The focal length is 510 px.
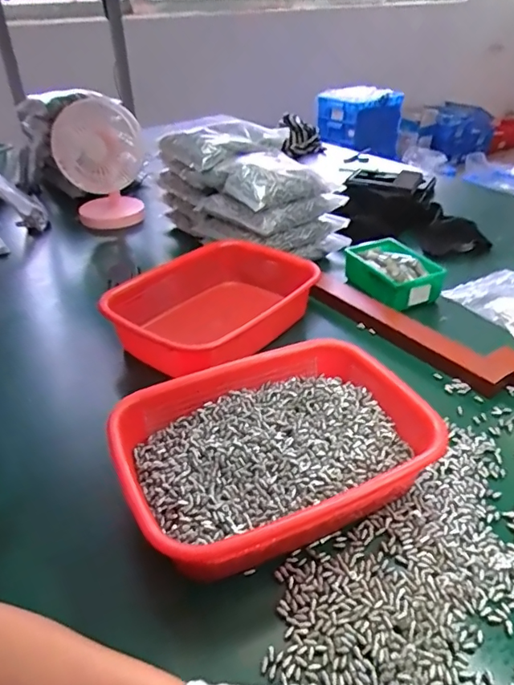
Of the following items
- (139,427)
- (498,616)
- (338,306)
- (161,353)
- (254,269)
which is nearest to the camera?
(498,616)

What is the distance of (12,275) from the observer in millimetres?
960

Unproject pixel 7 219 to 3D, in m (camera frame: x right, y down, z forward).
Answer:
(-0.516, -0.255, 1.056)

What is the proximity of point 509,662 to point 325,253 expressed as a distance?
0.695 meters

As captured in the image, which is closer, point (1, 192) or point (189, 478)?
point (189, 478)

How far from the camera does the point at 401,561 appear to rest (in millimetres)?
435

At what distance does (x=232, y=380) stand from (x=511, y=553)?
1.001 feet

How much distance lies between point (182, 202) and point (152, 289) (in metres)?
0.287

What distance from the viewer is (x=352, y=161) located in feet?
4.776

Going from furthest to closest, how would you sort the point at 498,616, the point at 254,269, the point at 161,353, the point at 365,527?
the point at 254,269, the point at 161,353, the point at 365,527, the point at 498,616

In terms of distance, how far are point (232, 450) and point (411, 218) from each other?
742 millimetres

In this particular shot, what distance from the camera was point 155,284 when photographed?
2.454 feet

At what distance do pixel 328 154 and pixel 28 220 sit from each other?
969 millimetres

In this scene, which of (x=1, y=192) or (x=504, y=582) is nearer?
(x=504, y=582)

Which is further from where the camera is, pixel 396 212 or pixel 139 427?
pixel 396 212

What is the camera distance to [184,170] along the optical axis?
2.954ft

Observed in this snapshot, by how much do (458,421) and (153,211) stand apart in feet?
2.528

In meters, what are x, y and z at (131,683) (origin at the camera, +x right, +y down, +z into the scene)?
(-0.075, 0.203, 0.303)

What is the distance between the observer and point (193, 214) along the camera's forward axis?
93.0cm

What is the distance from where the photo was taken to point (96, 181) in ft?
3.436

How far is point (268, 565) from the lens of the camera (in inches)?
16.89

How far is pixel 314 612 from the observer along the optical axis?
15.71 inches

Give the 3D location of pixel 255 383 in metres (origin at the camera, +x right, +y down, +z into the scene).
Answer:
(-0.001, 0.046, 0.565)
